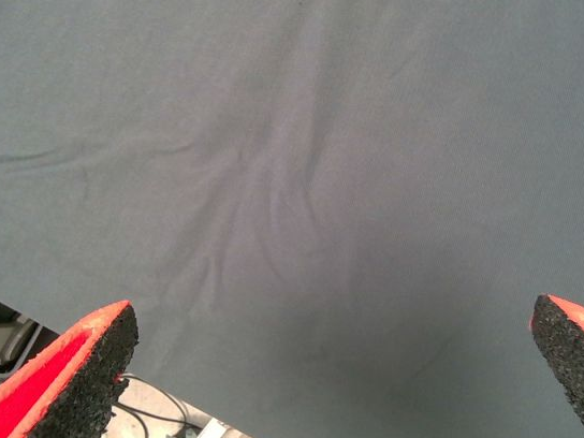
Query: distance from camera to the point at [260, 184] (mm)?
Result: 232 millimetres
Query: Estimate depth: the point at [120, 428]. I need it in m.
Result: 1.199 metres
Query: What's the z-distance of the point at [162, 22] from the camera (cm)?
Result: 21.5 centimetres
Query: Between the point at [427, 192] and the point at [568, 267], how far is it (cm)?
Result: 9.8 centimetres
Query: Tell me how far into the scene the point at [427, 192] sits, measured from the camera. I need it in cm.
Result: 23.4 centimetres
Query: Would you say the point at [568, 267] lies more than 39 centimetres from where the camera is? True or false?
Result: false
